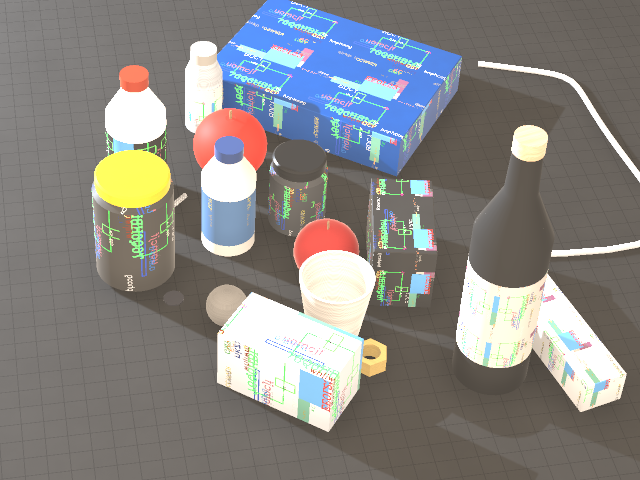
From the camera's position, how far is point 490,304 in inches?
58.97

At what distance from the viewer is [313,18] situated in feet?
6.373

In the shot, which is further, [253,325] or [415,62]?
[415,62]

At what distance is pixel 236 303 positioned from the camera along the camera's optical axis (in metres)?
1.604

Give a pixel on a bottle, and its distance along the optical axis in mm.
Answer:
(202,84), 1803 mm

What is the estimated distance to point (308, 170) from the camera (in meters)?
1.670

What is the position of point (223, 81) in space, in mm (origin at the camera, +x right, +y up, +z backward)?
(-112, 183, -1844)

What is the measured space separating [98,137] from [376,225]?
38.7 centimetres

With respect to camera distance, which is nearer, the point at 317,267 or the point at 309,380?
the point at 309,380

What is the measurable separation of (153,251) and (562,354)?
42.4cm

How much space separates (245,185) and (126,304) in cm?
17.4

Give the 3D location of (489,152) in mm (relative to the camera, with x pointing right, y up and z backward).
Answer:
(197, 102, -1855)

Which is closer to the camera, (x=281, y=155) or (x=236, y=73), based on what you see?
(x=281, y=155)

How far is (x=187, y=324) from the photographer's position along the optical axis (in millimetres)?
1630

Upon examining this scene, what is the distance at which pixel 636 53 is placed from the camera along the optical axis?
2.012 meters

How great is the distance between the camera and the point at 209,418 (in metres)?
1.540

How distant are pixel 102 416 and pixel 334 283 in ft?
0.899

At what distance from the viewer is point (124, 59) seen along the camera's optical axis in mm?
1950
